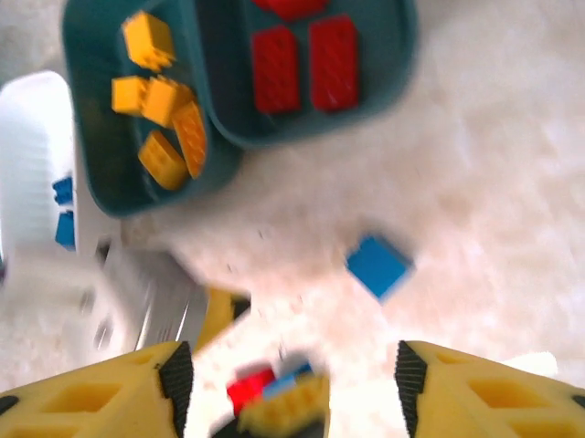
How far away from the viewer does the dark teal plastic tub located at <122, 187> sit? ~15.0 inches
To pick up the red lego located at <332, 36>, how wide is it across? ~1.4 inches
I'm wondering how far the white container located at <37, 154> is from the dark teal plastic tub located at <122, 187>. ~7.6 inches
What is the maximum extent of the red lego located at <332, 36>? ~2.7 inches
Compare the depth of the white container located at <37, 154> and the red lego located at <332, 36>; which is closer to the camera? the red lego
